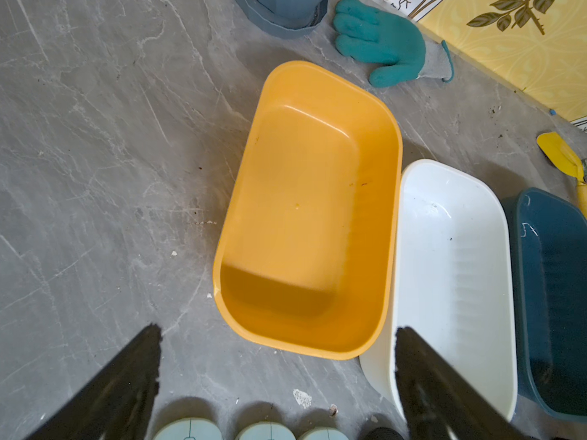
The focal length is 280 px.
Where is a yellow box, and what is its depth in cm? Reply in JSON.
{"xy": [308, 209], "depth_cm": 31.8}
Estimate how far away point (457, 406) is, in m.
0.061
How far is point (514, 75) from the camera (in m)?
0.543
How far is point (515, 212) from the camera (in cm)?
34.9
